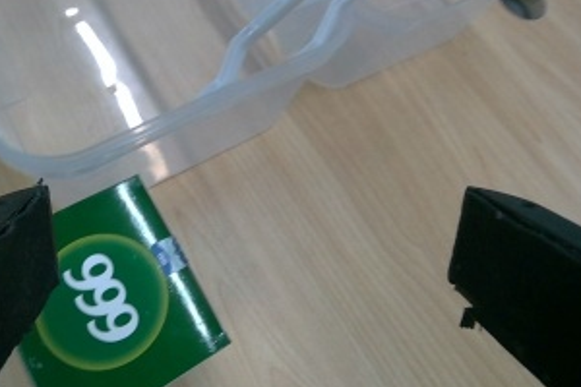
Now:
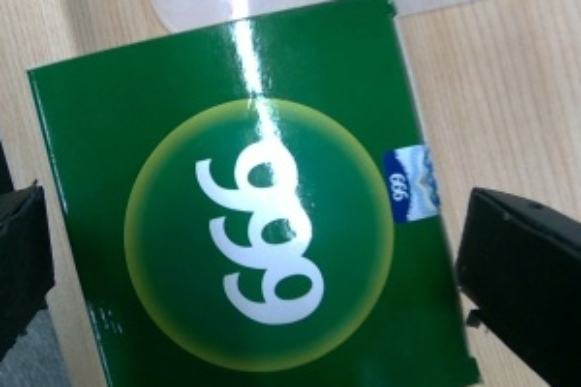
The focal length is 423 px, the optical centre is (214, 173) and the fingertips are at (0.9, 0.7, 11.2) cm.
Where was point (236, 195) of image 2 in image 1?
[85, 282]
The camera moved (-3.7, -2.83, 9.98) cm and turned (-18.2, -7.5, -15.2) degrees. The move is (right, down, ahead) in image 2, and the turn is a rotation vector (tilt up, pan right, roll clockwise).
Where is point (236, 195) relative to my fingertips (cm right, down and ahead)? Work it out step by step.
Match in image 1: (85, 282)
Lens distortion: small
Without the rotation = (85, 282) rotated by (18.2, 7.5, 15.2) degrees = (140, 117)
Shift in x = 140 − 236 = -96 px
Pixels from centre = 140 − 214 = -74 px
Depth = (focal length × move right − pixels from centre × move ahead) ÷ shift = (423 × (-3.7) − (-74) × 9.98) ÷ (-96) = (-1565.1 − (-738.52)) ÷ (-96) = -826.58 ÷ (-96) = 8.6 cm
Right of the camera = (x − centre x) × depth ÷ focal length = (236 − 214) × 8.6 ÷ 423 = 0.4 cm
Down from the camera = (y − centre y) × depth ÷ focal length = (195 − 173) × 8.6 ÷ 423 = 0.4 cm
From the fingertips = (right, down, depth) − fingertips = (0.4, 0.4, 8.6) − (0.9, 0.7, 11.2) = (-0.5, -0.3, -2.6) cm
Between the fingers? yes
